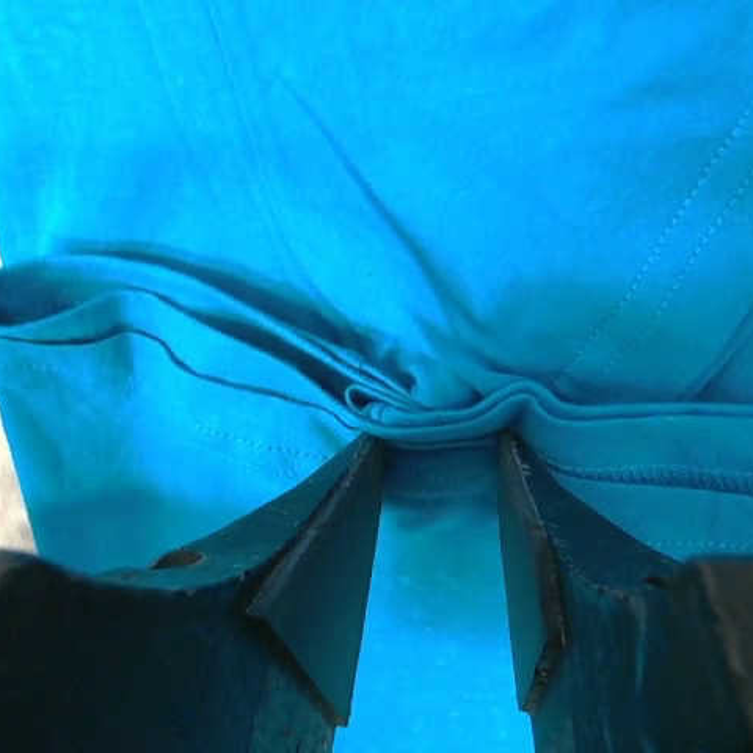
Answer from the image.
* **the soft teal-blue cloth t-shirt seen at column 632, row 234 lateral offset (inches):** right 2
